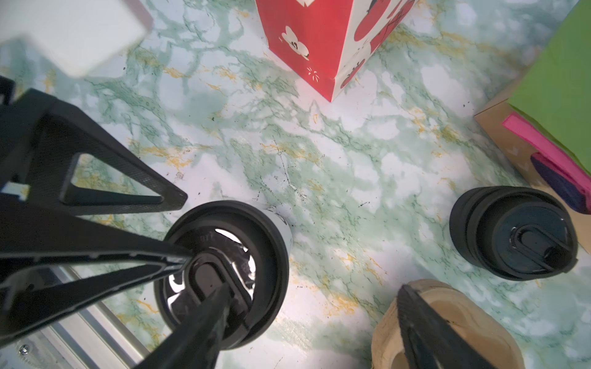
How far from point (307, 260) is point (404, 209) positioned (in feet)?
0.427

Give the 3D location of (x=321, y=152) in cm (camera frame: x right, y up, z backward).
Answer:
(1.3, 3.1, -25.8)

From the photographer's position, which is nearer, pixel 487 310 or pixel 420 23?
pixel 487 310

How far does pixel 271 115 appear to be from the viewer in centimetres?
26.3

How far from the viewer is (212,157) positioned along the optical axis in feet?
0.844

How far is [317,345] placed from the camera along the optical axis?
235 millimetres

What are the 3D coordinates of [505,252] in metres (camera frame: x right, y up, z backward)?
(0.184, -0.066, -0.196)

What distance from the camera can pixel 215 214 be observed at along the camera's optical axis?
0.438 feet

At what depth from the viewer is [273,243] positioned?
5.16 inches

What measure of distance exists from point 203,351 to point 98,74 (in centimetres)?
35.8

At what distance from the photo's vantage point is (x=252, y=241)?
0.124 meters

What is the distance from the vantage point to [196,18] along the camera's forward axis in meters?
0.277

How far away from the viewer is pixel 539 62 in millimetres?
199

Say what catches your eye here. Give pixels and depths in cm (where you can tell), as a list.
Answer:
- brown cup carriers (448,319)
- black lid (268,249): 13.0 cm

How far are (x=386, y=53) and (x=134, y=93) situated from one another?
0.331m

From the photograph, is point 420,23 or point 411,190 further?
point 420,23

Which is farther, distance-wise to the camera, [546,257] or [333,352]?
[333,352]

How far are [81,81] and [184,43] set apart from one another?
13.8 cm
